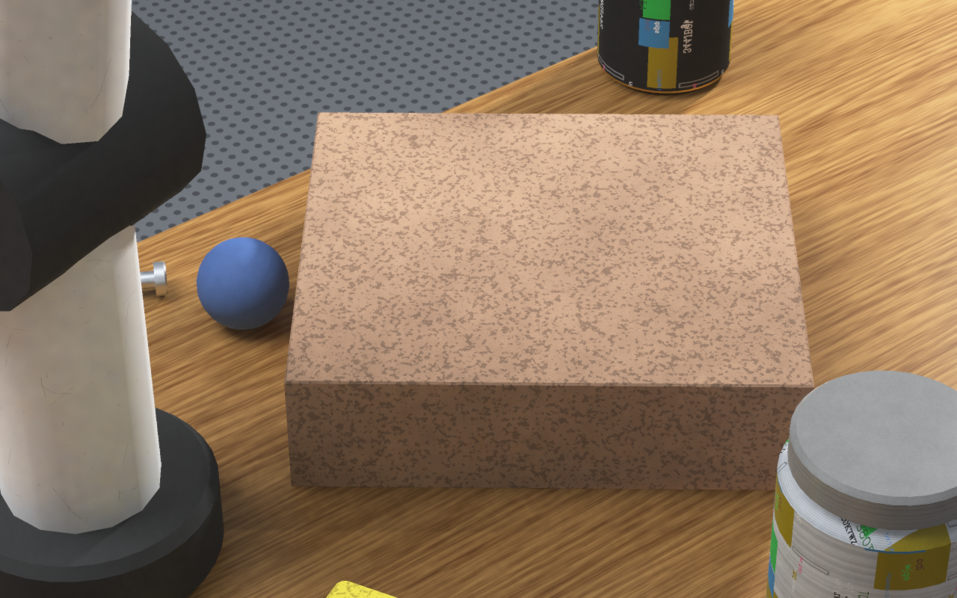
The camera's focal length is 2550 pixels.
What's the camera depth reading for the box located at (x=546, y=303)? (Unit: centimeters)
It's 102.7 cm away.
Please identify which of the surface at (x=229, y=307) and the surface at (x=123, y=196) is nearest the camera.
the surface at (x=123, y=196)
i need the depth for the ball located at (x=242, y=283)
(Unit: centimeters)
The ball located at (x=242, y=283) sits about 107.7 cm away.
